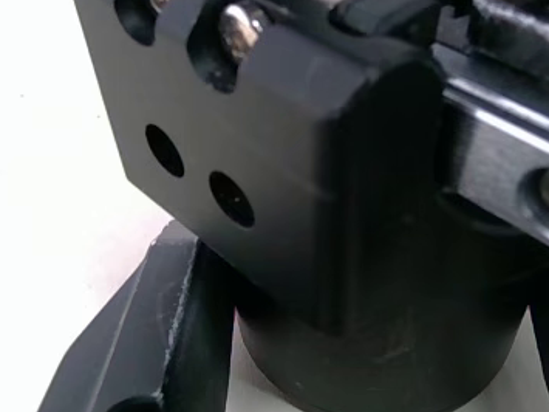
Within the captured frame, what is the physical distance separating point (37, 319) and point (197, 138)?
6.0 cm

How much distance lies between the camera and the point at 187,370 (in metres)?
0.063

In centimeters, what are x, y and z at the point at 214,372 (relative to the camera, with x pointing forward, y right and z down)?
(7.2, -0.7, 1.9)

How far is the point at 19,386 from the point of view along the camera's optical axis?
0.095 metres

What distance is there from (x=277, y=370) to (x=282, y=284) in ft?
0.103

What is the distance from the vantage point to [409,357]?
0.234 feet

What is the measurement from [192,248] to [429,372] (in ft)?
0.106

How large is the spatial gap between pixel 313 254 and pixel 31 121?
4.14 inches

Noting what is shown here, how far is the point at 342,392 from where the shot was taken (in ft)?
0.259

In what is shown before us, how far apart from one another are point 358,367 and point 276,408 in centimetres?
2.3

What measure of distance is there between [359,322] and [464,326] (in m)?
0.018

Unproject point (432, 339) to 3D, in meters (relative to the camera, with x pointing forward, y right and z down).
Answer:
(0.070, 0.018, 0.015)

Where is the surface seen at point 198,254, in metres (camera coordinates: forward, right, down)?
(0.072, -0.009, 0.006)

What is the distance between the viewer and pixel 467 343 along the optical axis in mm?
73

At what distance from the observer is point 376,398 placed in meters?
0.078

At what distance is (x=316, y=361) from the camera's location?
2.96 inches

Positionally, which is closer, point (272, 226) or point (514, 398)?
point (272, 226)

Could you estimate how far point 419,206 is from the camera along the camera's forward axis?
54 mm

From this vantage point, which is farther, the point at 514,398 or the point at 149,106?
the point at 514,398

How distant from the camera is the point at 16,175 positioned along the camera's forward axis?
12.7 cm
